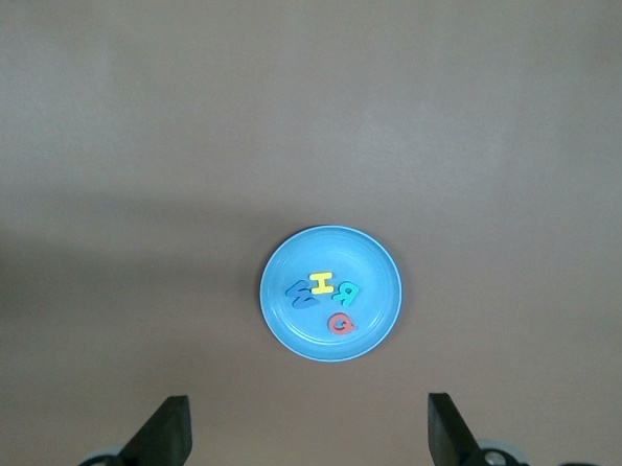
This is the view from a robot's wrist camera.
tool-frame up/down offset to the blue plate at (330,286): 4 centimetres down.
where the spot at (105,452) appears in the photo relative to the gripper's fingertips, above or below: Below.
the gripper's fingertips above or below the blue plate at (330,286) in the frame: Below.
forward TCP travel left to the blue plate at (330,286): 41 centimetres.
